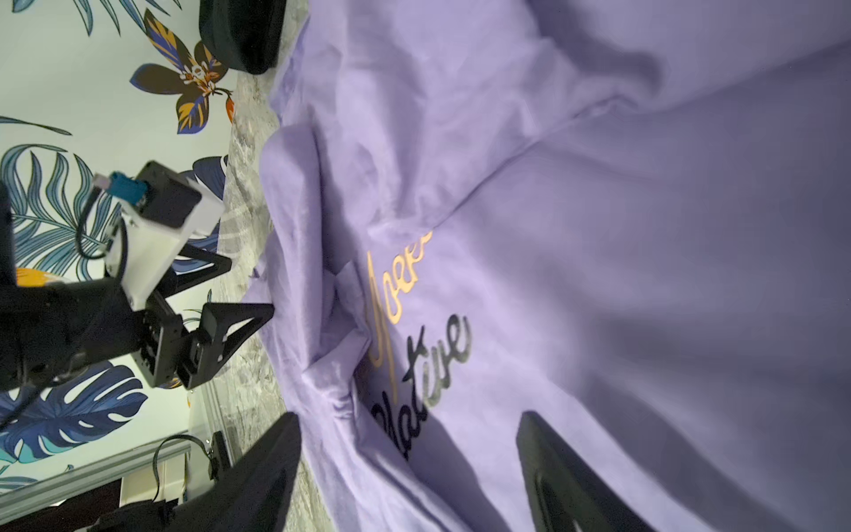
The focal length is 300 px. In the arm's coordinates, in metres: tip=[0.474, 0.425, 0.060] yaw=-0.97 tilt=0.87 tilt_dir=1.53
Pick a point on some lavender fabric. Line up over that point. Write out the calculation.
Lavender fabric: pixel (556, 185)
Going straight down, the gripper lands at: (487, 388)
Offset right in the image ≈ 0.031 m
Offset up in the image ≈ 0.074 m
Image right, in the arm's axes = (cos(yaw), sin(yaw)) = (cos(-0.97), sin(-0.97)) = (0.565, -0.825)
Image up, in the arm's axes = (-sin(yaw), cos(yaw)) = (0.825, 0.565)
Move = offset right · image right + offset up · image up = 0.031 · (0.565, -0.825) + 0.074 · (0.825, 0.565) = (0.079, 0.016) m
New position = tip + move = (0.474, 0.425) + (0.079, 0.016) = (0.553, 0.441) m
Length of the move = √(0.079² + 0.016²) = 0.081 m
Lined up before the move (within 0.02 m)? 0.081 ≥ 0.02, so no
